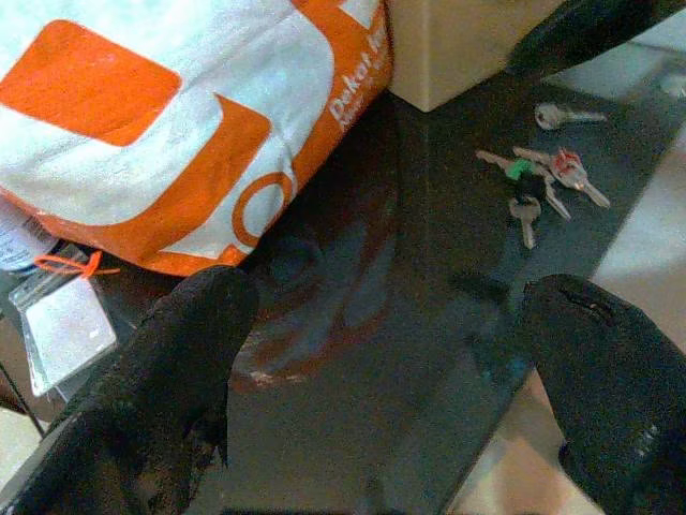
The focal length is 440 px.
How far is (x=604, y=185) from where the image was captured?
1.077 feet

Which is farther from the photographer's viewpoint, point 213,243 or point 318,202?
point 318,202

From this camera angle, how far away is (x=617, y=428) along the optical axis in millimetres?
67

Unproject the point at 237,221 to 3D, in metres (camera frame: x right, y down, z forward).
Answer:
(-0.073, -0.024, 0.291)

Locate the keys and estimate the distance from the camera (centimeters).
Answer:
(541, 182), 32.9 centimeters

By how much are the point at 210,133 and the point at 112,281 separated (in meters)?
0.168

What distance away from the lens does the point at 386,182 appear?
0.361m

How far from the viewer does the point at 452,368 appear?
0.274 m

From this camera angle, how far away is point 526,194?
32.6 centimetres

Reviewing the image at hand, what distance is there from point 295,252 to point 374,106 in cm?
17.2

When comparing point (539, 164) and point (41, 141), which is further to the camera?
point (539, 164)

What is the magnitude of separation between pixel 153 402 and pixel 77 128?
0.641ft

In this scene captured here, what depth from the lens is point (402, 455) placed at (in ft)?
0.825

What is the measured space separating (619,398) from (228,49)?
0.235m

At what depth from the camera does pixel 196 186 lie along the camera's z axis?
0.845 feet

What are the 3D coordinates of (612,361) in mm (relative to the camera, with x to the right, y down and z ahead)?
(42, 16, 69)

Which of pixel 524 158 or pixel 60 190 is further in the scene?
pixel 524 158

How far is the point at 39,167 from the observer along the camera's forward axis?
0.214 meters
